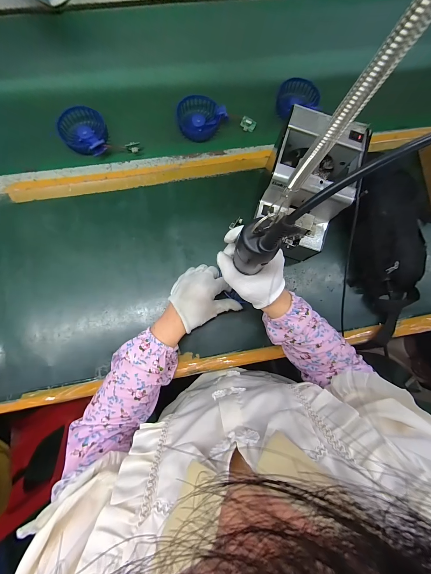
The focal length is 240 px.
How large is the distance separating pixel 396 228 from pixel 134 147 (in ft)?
1.647

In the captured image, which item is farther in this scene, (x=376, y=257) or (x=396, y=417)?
(x=376, y=257)

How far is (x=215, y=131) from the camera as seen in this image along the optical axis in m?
0.483

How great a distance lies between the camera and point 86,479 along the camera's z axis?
264 mm

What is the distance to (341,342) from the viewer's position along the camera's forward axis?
362 mm

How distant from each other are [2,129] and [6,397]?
0.534 metres

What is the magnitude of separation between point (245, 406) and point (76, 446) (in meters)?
0.239

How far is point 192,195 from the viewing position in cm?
47.1

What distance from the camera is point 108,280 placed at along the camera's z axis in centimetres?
44.4

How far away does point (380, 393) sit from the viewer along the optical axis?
28.1 cm

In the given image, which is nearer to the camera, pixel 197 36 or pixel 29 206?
pixel 29 206

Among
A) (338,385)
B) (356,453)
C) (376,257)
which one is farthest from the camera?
(376,257)

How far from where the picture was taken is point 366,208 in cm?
42.8

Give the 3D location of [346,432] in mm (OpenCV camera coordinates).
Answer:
(133, 148, 239)

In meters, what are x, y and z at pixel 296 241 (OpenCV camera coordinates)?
(0.134, -0.075, 0.390)

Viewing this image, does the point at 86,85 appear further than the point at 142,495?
Yes

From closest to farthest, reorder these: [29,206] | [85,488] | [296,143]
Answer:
[85,488], [296,143], [29,206]

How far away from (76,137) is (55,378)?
1.519 ft

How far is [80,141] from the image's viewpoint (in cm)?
47.4

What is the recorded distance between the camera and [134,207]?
46.4cm

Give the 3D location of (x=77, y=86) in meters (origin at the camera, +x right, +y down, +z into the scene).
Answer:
(-0.305, -0.445, 0.521)

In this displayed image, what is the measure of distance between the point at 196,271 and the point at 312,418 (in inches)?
10.43

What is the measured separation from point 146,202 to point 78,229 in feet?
0.461
